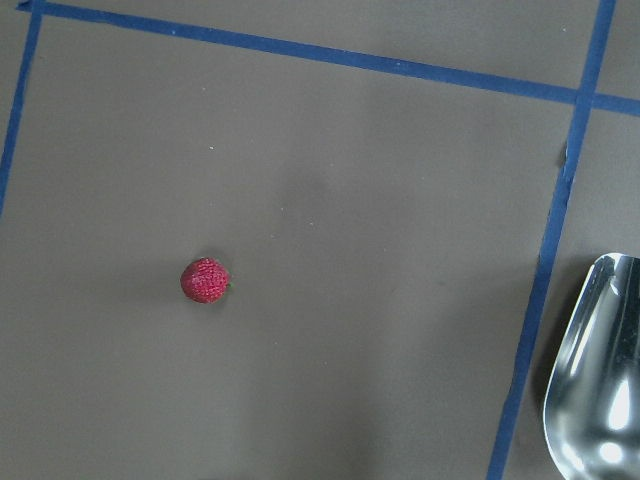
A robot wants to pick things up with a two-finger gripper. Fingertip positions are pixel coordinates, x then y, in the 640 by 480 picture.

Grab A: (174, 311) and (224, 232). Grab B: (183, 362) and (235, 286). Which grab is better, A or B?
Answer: A

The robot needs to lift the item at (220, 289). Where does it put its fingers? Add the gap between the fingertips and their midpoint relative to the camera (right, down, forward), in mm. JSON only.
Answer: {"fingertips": [[200, 243], [218, 315]], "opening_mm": 53, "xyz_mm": [-79, 29, 326]}

